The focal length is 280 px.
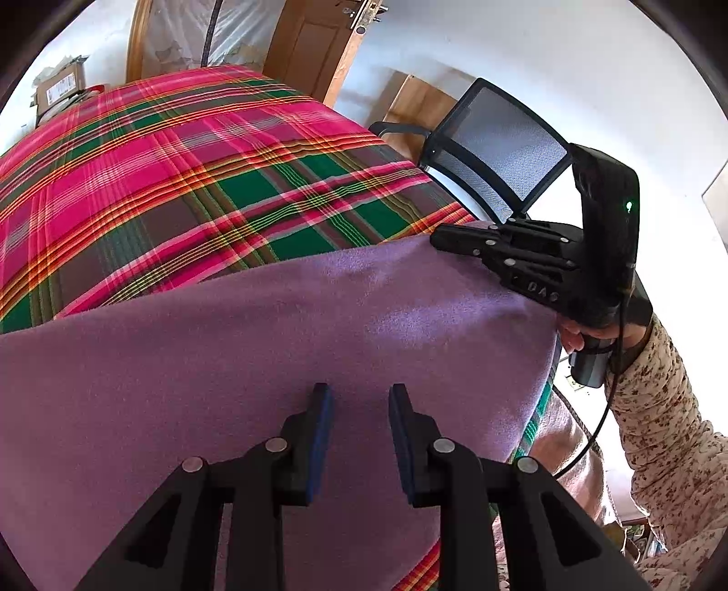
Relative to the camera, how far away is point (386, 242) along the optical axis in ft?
0.606

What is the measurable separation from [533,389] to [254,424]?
6.76 inches

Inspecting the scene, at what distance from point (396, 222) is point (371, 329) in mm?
114

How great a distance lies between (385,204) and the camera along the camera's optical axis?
22.6cm

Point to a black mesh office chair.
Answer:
[501, 150]

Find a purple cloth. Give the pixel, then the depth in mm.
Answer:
(273, 341), 124 mm

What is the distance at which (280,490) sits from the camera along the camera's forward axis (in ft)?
0.210

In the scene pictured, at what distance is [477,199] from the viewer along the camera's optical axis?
931 millimetres

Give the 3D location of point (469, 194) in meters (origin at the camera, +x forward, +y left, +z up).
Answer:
(0.946, -0.418, 0.483)

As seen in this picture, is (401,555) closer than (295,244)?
Yes

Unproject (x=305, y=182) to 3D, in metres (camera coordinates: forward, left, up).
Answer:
(0.204, 0.045, 0.111)

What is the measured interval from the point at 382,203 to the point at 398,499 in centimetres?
21.6

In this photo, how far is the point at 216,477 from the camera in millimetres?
66

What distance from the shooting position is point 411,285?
6.72 inches

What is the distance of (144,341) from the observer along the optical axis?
0.312 feet

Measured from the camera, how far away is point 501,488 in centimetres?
6.3

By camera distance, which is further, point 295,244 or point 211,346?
point 295,244

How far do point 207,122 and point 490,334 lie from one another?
1.091 feet

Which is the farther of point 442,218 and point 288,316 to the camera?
point 442,218

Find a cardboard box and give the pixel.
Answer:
[59, 87]
